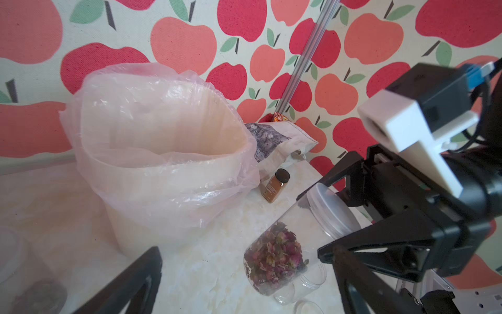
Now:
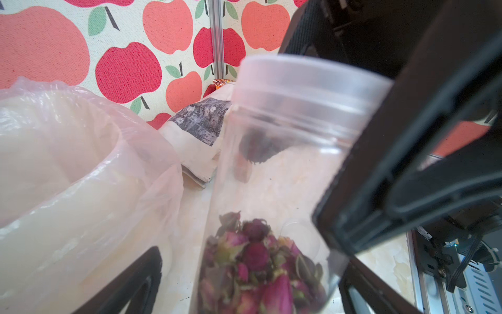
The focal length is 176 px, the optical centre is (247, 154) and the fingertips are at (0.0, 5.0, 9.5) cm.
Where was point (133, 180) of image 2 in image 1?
[243, 166]
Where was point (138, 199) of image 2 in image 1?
[242, 178]
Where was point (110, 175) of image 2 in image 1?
[241, 159]
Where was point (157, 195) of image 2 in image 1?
[249, 180]
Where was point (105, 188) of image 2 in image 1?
[236, 164]
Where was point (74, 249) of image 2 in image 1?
[211, 186]
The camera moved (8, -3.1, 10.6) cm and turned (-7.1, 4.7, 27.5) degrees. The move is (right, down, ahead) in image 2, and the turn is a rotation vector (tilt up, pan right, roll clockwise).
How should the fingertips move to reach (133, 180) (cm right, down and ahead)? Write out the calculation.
Same point in image 1: (243, 166)
Lens distortion: small
With the camera's turn undone = (243, 166) rotated by (7.1, -4.7, -27.5) degrees = (230, 149)
Disparity in x = 230 - 133 = 97 px
Pixels from centre = 230 - 247 = -17 px
Depth = (focal length * move right - pixels from centre * move ahead) / disparity = (176 * 8 - (-17) * 10.6) / 97 = (1408 - (-180.2)) / 97 = 1588.2 / 97 = 16.4 cm
Right of the camera = (x - centre x) * depth / focal length = (133 - 247) * 16.4 / 176 = -10.6 cm
Down from the camera = (y - centre y) * depth / focal length = (180 - 154) * 16.4 / 176 = 2.4 cm
Offset = (right, down, depth) - fingertips = (-10.6, 2.4, 16.4) - (0.0, 5.0, 9.5) = (-10.6, -2.6, 6.9) cm
Between the fingers? no
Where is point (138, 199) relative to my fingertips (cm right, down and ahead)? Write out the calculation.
Same point in image 1: (242, 178)
Lens distortion: small
With the camera's turn undone = (242, 178) rotated by (7.1, -4.7, -27.5) degrees = (235, 160)
Disparity in x = 235 - 138 = 97 px
Pixels from centre = 235 - 247 = -12 px
Depth = (focal length * move right - pixels from centre * move ahead) / disparity = (176 * 8 - (-12) * 10.6) / 97 = (1408 - (-127.2)) / 97 = 1535.2 / 97 = 15.8 cm
Right of the camera ~ -9.8 cm
Down from the camera ~ 3.9 cm
Offset = (right, down, depth) - fingertips = (-9.8, 3.9, 15.8) - (0.0, 5.0, 9.5) = (-9.8, -1.1, 6.3) cm
Between the fingers? no
